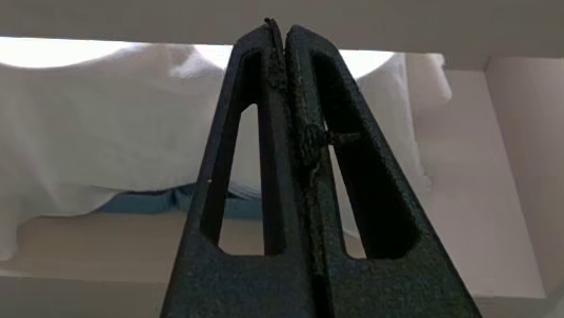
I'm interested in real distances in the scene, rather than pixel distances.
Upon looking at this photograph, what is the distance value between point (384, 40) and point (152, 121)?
31.2 cm

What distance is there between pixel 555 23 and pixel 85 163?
0.489m

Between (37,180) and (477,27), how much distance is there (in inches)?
20.03

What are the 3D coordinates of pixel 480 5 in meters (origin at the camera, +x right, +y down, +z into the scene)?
(0.123, -0.096, 0.434)

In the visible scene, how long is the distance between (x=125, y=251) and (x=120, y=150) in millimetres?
143

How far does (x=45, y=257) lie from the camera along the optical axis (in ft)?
2.601

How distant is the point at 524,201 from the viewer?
88.0cm

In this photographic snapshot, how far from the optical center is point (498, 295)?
2.707 ft

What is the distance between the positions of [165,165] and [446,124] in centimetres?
41.5

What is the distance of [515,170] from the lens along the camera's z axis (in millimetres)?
908

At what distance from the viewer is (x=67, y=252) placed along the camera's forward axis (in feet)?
2.622

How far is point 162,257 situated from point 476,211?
388mm

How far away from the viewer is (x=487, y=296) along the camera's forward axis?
82.2 centimetres

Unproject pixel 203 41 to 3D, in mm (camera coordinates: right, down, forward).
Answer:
(-53, -78, 452)

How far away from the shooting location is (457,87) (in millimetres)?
997

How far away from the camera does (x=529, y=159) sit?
2.834 feet

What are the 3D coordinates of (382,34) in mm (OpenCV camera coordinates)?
(65, -83, 454)

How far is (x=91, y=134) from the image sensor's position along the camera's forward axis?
2.315ft
